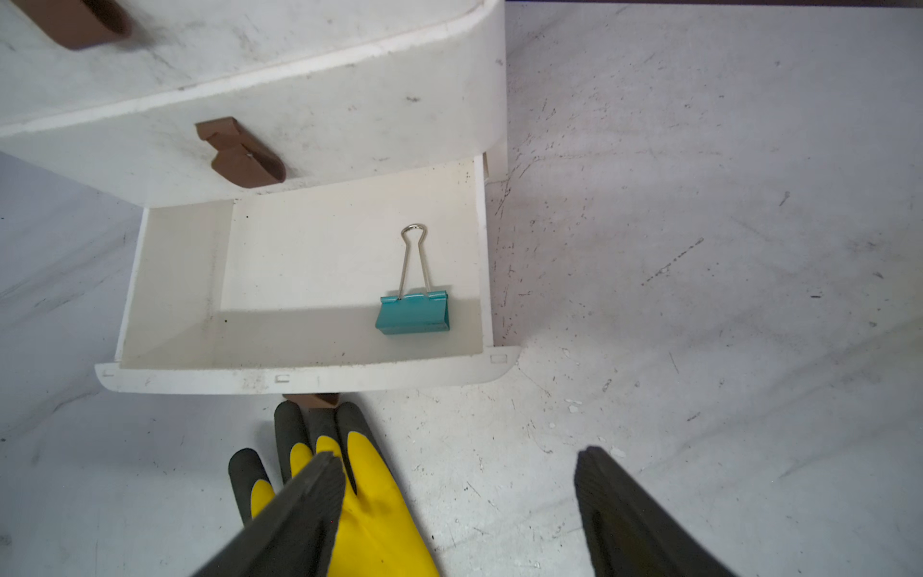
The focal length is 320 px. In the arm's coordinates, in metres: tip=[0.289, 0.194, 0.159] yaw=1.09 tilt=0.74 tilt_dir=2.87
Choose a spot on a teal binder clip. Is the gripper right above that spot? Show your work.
Teal binder clip: at (411, 313)
Spot straight below the gripper: (494, 410)
Offset right in the picture ~ -0.057 m
Offset up in the picture ~ 0.064 m
Picture right, in the arm's axes = (cos(yaw), sin(yaw)) = (cos(1.09), sin(1.09)) = (0.462, 0.887)
Picture up, in the arm's axes = (-sin(yaw), cos(yaw)) = (-0.887, 0.462)
Move = offset right * picture right + offset up * picture up = -0.057 * (0.462, 0.887) + 0.064 * (-0.887, 0.462) = (-0.083, -0.021) m
New position = tip + move = (0.289, 0.194) + (-0.083, -0.021) = (0.206, 0.173) m
Length of the move = sqrt((-0.083)**2 + (-0.021)**2) = 0.086 m
Lined up (within 0.02 m)? 0.086 >= 0.02, so no
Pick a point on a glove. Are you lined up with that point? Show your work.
Glove: at (380, 545)
Spot straight below the gripper: (494, 410)
Offset right in the picture ~ -0.076 m
Offset up in the picture ~ -0.080 m
Picture right, in the arm's axes = (cos(yaw), sin(yaw)) = (cos(1.09), sin(1.09)) = (0.462, 0.887)
Picture up, in the arm's axes = (-sin(yaw), cos(yaw)) = (-0.887, 0.462)
Move = offset right * picture right + offset up * picture up = -0.076 * (0.462, 0.887) + (-0.080) * (-0.887, 0.462) = (0.036, -0.104) m
New position = tip + move = (0.289, 0.194) + (0.036, -0.104) = (0.325, 0.090) m
Length of the move = sqrt(0.036**2 + (-0.104)**2) = 0.110 m
Lined up (within 0.02 m)? 0.110 >= 0.02, so no
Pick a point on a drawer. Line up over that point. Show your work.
Drawer: at (261, 277)
Spot straight below the gripper: (494, 410)
Offset right in the picture ~ -0.198 m
Offset up in the picture ~ 0.097 m
Picture right, in the arm's axes = (cos(yaw), sin(yaw)) = (cos(1.09), sin(1.09)) = (0.462, 0.887)
Picture up, in the arm's axes = (-sin(yaw), cos(yaw)) = (-0.887, 0.462)
Move = offset right * picture right + offset up * picture up = -0.198 * (0.462, 0.887) + 0.097 * (-0.887, 0.462) = (-0.178, -0.131) m
New position = tip + move = (0.289, 0.194) + (-0.178, -0.131) = (0.111, 0.063) m
Length of the move = sqrt((-0.178)**2 + (-0.131)**2) = 0.221 m
Lined up already (within 0.02 m)? 0.221 >= 0.02, so no
